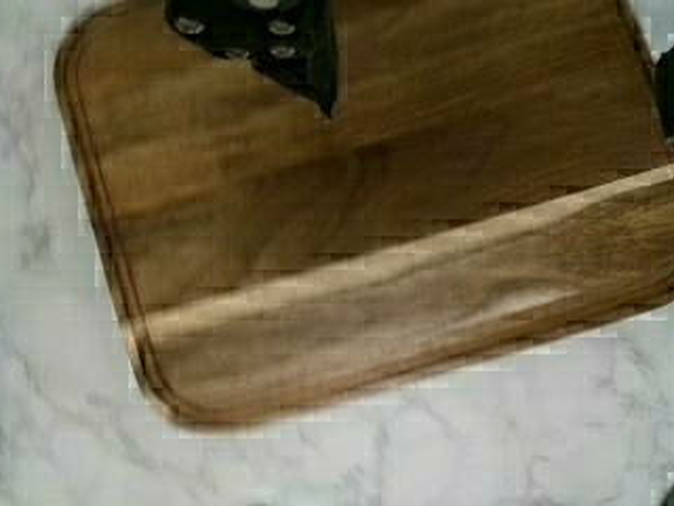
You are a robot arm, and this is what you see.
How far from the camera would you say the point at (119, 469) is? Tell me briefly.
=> Its depth is about 42.9 cm.
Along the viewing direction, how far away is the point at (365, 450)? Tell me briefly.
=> 42.6 cm.
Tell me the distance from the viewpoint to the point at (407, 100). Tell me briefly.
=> 43.5 cm.
